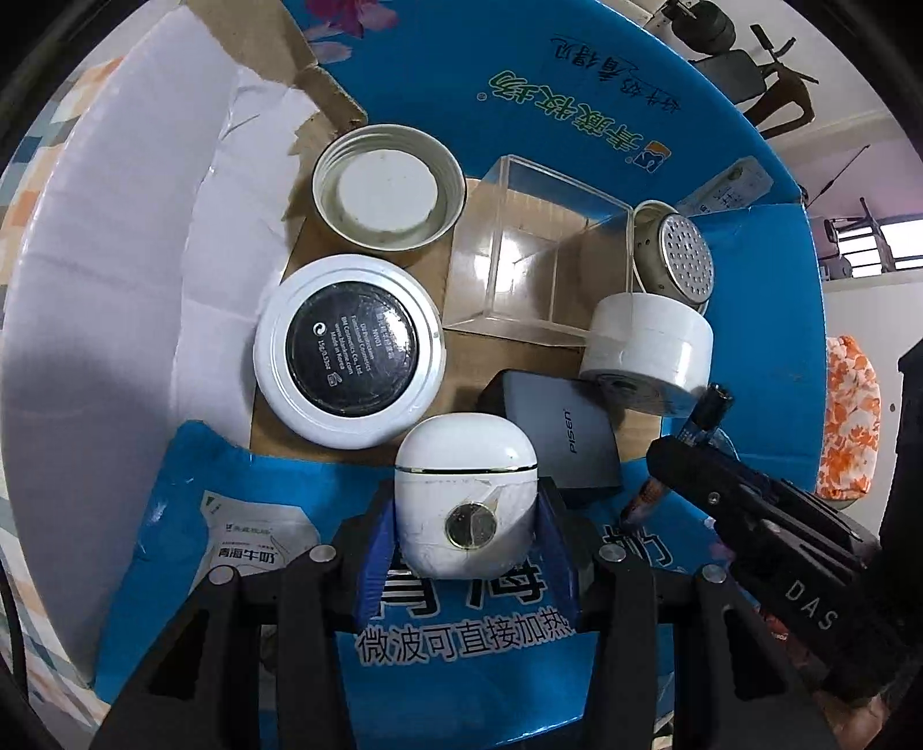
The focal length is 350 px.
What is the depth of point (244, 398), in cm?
12.8
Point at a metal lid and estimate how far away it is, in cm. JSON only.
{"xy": [389, 192], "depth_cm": 12.7}
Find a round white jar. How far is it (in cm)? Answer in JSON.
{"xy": [348, 357], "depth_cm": 12.2}
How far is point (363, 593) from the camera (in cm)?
6.8
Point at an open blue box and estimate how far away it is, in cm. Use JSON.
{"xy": [577, 116], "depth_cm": 12.2}
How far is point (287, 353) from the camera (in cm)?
11.3
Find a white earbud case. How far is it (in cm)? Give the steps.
Location: (466, 490)
Edge pixels: (394, 496), (537, 496)
Size in pixels = 537 − 394 = 143 px
Actual size ≈ 4.3 cm
Distance = focal length × actual size ÷ size in pixels = 350 × 4.3 ÷ 143 = 10.5 cm
